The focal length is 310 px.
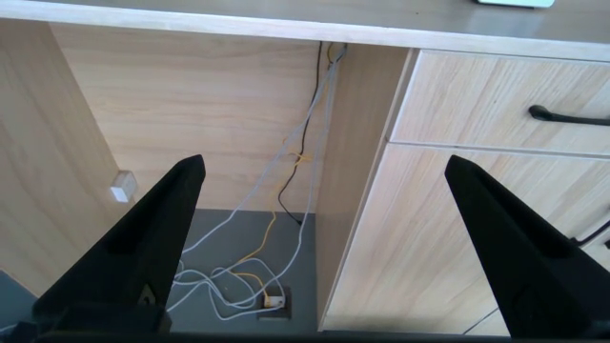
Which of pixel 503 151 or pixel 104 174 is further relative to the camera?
pixel 104 174

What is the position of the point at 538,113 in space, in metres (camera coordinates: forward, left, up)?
(0.338, -0.250, 0.074)

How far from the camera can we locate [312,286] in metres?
1.185

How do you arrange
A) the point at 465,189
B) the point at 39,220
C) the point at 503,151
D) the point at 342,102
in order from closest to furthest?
the point at 465,189 < the point at 503,151 < the point at 342,102 < the point at 39,220

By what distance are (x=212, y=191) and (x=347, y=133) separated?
30.69 inches

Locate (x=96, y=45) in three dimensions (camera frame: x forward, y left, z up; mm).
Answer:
(862, 577, 379)

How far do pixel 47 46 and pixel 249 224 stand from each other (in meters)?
0.866

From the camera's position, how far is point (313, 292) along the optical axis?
1173 mm

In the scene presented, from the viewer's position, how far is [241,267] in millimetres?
1218

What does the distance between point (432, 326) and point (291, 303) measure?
47.8 cm

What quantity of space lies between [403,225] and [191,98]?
76.6 centimetres

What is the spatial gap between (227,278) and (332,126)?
692mm

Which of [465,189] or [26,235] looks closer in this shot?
[465,189]

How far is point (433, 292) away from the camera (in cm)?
73.2

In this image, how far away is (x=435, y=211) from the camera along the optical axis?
492 millimetres

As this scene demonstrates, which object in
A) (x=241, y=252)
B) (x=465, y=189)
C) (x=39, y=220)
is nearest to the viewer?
(x=465, y=189)

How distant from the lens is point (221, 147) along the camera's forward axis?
1.126 meters

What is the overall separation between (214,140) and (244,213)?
39.1 cm

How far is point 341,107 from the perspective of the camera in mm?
789

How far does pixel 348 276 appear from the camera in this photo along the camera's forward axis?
0.686 m

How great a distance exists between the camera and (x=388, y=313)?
0.853 metres

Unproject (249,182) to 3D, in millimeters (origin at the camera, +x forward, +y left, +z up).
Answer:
(1255, 224, -3)
